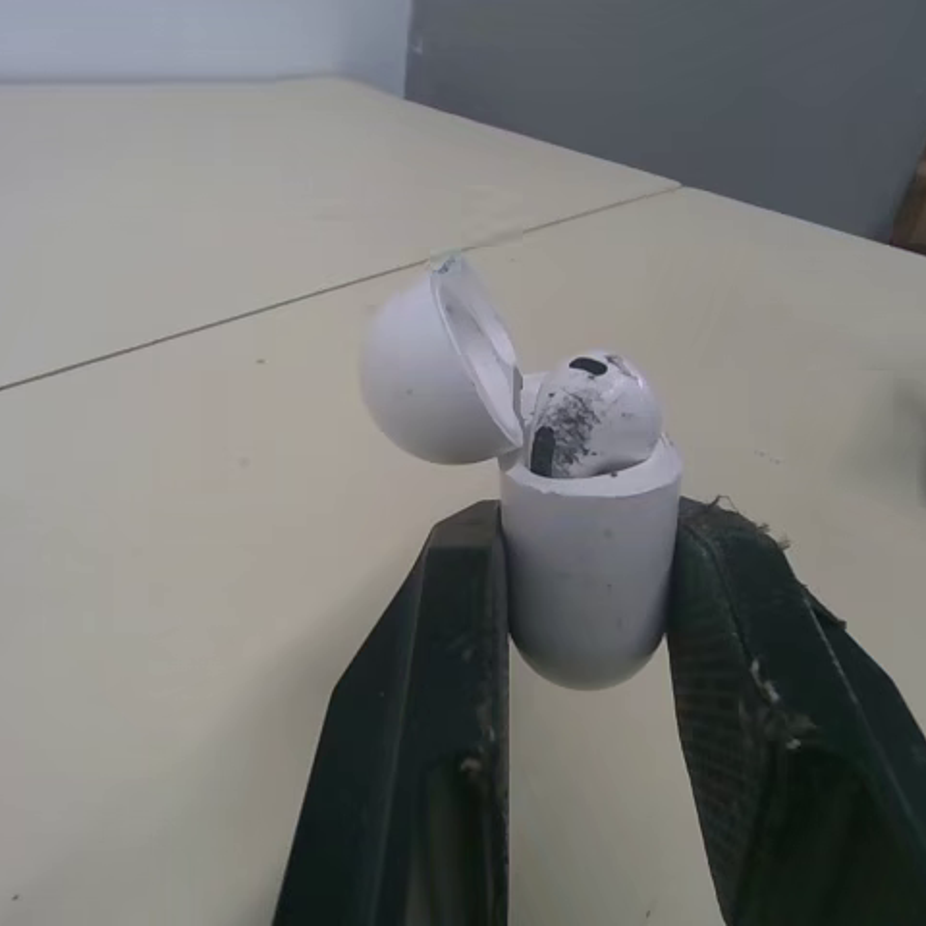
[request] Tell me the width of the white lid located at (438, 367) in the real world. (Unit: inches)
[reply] 0.7 inches.
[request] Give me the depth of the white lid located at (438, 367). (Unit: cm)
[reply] 7.3 centimetres.
